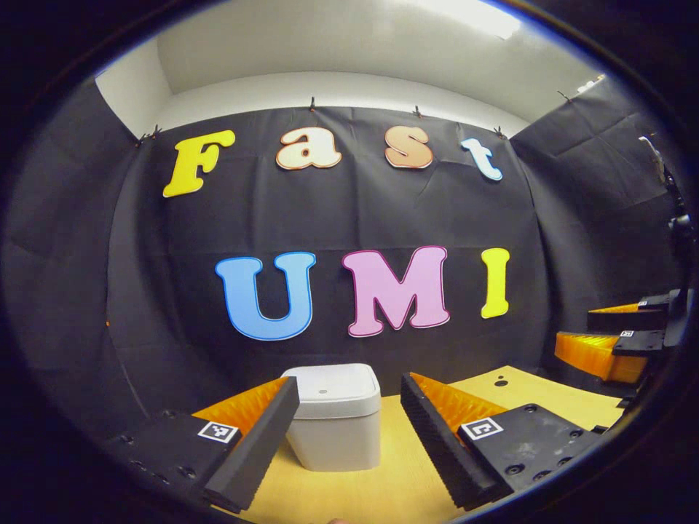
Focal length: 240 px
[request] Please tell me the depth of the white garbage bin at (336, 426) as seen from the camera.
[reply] Roughly 12.3 inches.
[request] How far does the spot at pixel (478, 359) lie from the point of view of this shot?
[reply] Roughly 30.6 inches.
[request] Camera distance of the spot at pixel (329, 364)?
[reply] Roughly 28.3 inches.
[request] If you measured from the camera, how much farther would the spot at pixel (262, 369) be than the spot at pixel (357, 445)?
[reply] Roughly 15.1 inches.
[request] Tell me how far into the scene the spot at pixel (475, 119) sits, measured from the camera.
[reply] Roughly 35.5 inches.
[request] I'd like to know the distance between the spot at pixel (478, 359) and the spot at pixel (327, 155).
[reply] Roughly 42.9 inches.
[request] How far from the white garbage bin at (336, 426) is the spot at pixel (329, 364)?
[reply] Roughly 16.3 inches.
